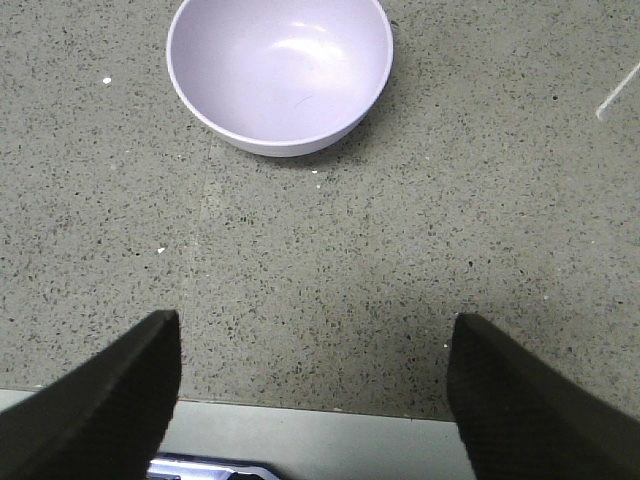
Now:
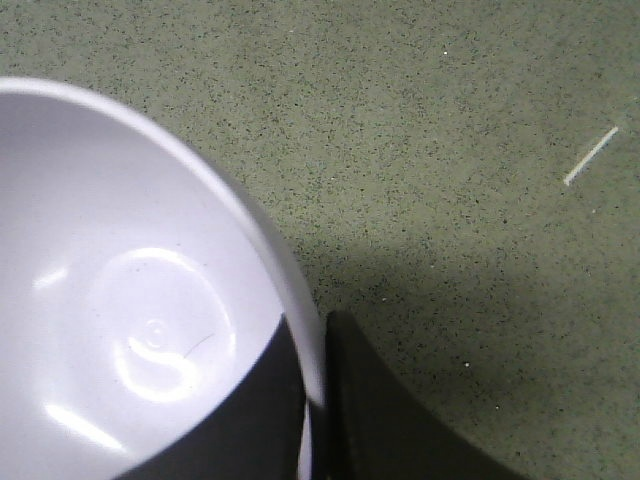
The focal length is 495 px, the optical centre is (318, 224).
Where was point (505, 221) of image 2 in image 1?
[555, 98]
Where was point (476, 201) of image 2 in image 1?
[521, 76]
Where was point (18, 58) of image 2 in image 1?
out of view
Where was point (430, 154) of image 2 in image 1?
[468, 24]
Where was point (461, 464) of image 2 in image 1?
on the gripper
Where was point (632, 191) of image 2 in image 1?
out of view
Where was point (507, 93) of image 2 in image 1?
out of view
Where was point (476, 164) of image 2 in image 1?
[522, 36]
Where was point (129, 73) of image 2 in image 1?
out of view
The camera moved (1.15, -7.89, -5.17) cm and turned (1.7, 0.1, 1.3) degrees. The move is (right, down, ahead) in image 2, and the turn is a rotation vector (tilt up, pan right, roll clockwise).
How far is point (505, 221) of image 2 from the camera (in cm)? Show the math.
In image 1: (555, 98)
Lens distortion: small
Corrected for the turn = (555, 98) rotated by (-1.7, -0.1, -1.3) degrees = (550, 108)
Parallax in y = 108 − 221 = -113 px
Pixels from centre = 108 − 224 = -116 px
Depth = (focal length × move down − pixels from centre × move ahead) / parallax = (495 × (-7.89) − (-116) × (-5.17)) / (-113) = (-3905.55 − 599.72) / (-113) = -4505.27 / (-113) = 39.9 cm
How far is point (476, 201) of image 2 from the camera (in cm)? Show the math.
In image 1: (521, 76)
Lens distortion: small
Corrected for the turn = (521, 76) rotated by (-1.7, -0.1, -1.3) degrees = (515, 87)
Parallax in y = 87 − 201 = -114 px
Pixels from centre = 87 − 224 = -137 px
Depth = (focal length × move down − pixels from centre × move ahead) / parallax = (495 × (-7.89) − (-137) × (-5.17)) / (-114) = (-3905.55 − 708.29) / (-114) = -4613.84 / (-114) = 40.5 cm
